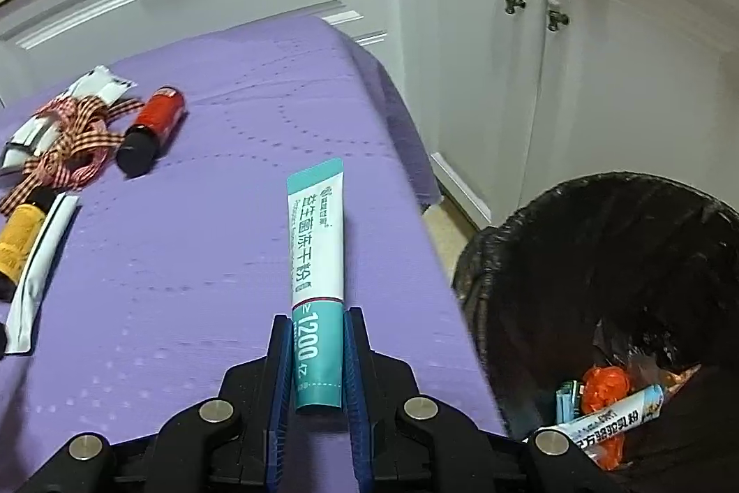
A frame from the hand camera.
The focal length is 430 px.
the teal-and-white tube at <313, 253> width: 1.6 cm.
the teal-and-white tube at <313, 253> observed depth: 13.2 cm.
